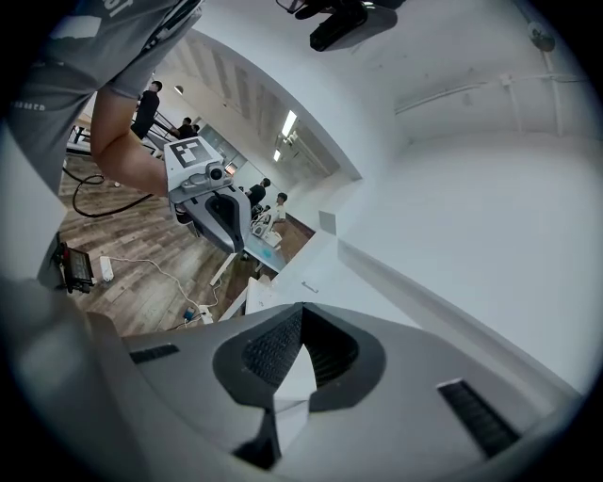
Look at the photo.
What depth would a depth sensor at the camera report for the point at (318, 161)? 3.25 metres.
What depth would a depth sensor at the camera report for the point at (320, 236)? 1.61 metres.
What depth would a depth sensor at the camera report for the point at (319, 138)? 1.31 metres.
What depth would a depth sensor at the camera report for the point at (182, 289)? 1.23 metres.
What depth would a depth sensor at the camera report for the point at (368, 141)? 1.29 metres.
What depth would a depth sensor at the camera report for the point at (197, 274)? 1.60 metres.
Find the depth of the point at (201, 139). 0.19 metres.
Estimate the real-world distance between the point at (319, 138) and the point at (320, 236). 1.06 metres.
